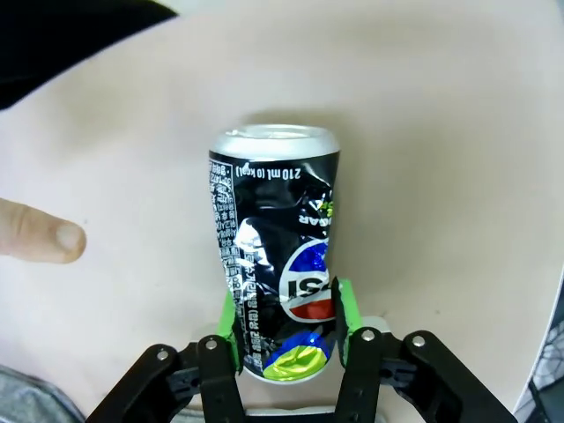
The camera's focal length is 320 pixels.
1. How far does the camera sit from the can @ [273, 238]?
109 millimetres
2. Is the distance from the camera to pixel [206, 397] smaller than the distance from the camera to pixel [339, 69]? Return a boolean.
true
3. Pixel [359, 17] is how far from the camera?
122 millimetres
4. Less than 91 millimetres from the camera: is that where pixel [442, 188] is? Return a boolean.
false
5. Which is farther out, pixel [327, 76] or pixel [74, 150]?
pixel [74, 150]
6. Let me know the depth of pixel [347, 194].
154 millimetres
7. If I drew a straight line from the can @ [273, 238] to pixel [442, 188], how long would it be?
92 millimetres
